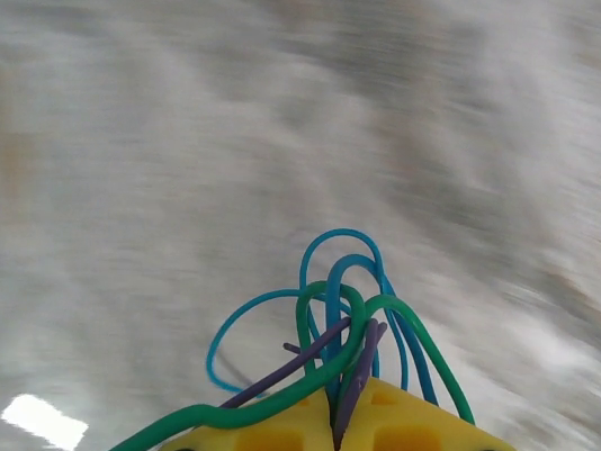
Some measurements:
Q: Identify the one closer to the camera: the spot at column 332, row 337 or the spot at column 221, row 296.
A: spot at column 332, row 337
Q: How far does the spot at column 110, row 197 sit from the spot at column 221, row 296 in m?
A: 0.042
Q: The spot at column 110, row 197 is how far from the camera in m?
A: 0.129
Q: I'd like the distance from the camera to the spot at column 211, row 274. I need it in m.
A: 0.134
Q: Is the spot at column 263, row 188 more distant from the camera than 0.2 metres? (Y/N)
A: N
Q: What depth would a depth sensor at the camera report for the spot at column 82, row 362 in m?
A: 0.128
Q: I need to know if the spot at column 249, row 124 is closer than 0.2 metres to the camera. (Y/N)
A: Y
